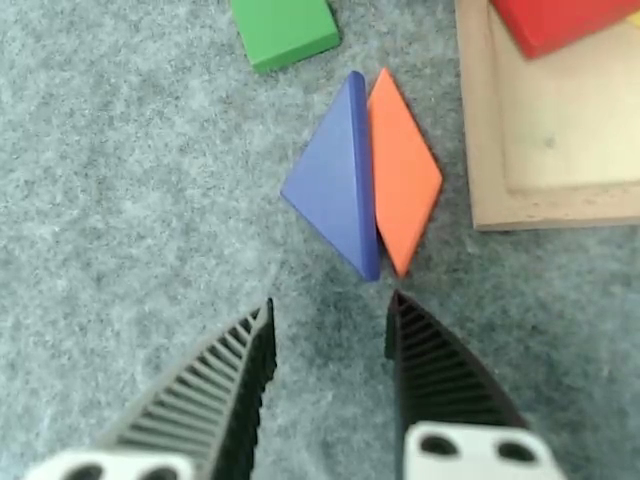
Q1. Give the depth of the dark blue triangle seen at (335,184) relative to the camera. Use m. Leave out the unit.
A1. 0.15

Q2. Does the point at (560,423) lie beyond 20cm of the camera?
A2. no

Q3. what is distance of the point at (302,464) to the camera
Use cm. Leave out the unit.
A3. 14

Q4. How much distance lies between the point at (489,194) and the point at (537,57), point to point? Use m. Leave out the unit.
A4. 0.05

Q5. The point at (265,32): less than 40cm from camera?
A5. yes

